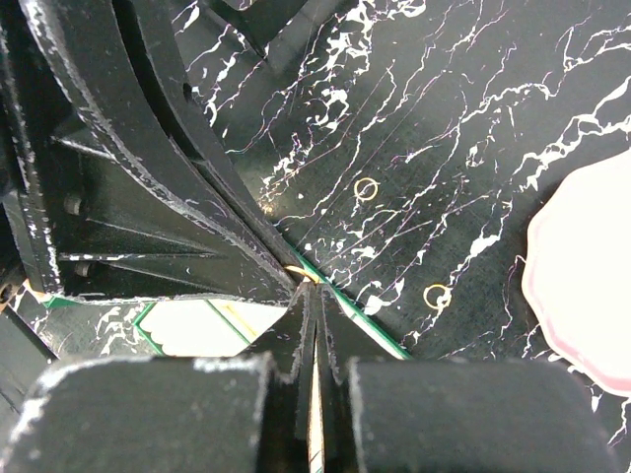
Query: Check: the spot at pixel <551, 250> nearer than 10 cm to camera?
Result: nope
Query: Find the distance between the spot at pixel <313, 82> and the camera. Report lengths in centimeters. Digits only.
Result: 38
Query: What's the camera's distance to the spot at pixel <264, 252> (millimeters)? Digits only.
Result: 133
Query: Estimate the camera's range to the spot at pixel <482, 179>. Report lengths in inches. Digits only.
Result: 13
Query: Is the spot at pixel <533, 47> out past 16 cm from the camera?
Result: yep
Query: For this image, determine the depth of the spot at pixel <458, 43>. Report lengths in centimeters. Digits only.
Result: 35
